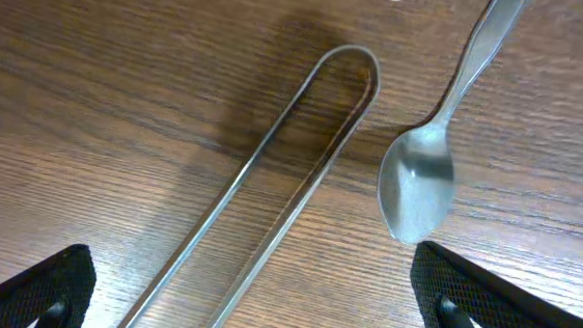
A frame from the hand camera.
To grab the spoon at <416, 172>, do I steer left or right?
It's right for the spoon at <416, 172>.
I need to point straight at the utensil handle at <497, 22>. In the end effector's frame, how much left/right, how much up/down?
It's 8.4 centimetres right and 5.9 centimetres up in the gripper's frame.
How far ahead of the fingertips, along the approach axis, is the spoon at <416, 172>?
I'd say 3.7 centimetres.
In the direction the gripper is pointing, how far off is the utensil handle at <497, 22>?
Something like 5.0 centimetres.
